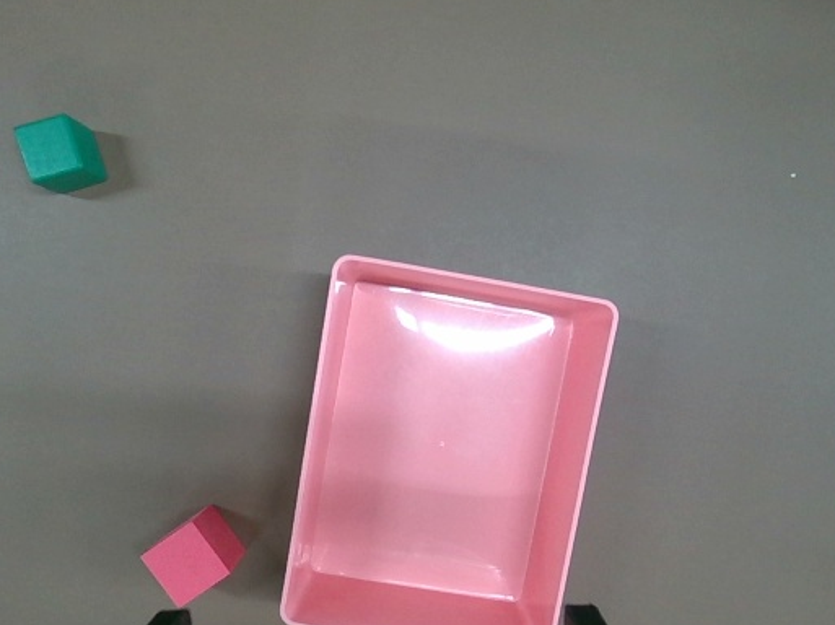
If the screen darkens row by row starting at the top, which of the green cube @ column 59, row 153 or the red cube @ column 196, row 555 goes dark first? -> the green cube
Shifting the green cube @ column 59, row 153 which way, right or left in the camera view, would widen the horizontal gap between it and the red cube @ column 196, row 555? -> left
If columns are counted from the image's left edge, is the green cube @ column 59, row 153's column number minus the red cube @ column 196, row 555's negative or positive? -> negative
